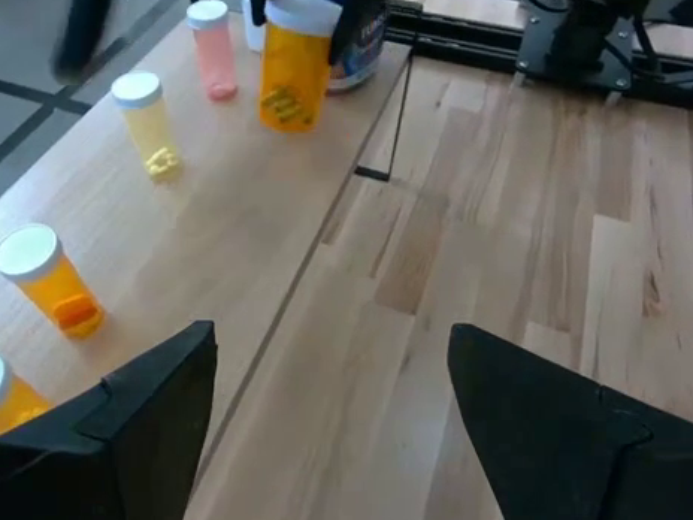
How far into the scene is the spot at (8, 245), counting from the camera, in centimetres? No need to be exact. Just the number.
19
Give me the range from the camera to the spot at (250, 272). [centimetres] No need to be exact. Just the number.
26
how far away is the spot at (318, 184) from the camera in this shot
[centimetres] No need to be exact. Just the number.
30
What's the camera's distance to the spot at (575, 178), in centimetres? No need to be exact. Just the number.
52
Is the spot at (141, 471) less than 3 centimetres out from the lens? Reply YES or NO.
NO
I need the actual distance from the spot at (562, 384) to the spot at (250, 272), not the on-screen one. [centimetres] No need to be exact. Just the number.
20
